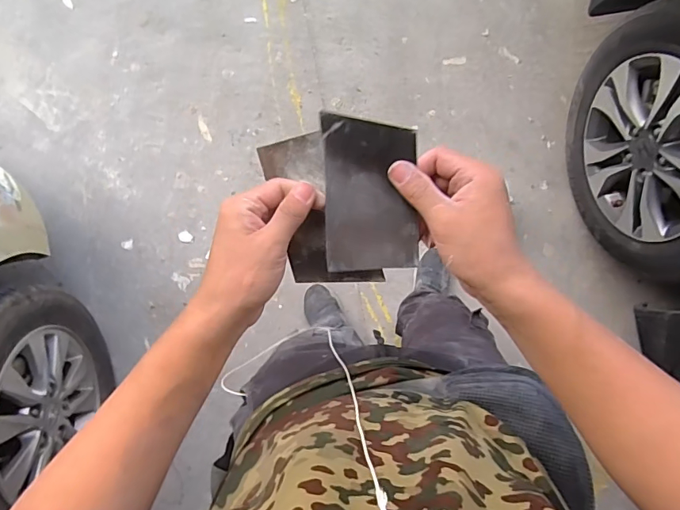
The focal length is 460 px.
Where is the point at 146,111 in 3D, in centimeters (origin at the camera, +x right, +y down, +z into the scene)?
(-56.1, -41.7, 133.6)

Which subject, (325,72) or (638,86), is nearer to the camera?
(638,86)

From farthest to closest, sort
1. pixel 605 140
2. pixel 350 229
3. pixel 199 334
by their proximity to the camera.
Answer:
1. pixel 605 140
2. pixel 350 229
3. pixel 199 334

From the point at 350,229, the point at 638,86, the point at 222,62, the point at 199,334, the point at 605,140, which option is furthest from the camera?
the point at 222,62

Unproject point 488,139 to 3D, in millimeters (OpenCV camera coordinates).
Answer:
(453, -351, 1406)

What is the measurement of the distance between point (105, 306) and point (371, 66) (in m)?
1.055

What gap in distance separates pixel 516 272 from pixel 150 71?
1331 mm

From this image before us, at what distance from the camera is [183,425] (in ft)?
1.187

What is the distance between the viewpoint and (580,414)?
1.124 ft

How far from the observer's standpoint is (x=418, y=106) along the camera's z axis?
139.2 centimetres

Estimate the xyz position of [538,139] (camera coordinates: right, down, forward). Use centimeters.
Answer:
(60.4, -35.1, 140.4)

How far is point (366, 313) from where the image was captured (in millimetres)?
1342

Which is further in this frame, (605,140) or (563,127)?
(563,127)

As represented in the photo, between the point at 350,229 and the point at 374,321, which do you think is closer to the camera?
the point at 350,229

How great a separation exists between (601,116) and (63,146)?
149.2 centimetres

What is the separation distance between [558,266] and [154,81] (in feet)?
4.328

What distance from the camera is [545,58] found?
142.1cm

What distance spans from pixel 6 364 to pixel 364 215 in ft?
2.952

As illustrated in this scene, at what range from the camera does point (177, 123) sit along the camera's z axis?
4.393ft

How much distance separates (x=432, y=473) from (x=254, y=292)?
0.177 m

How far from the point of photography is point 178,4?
135.5 cm

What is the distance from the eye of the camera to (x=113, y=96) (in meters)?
1.339

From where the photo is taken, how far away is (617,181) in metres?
1.213
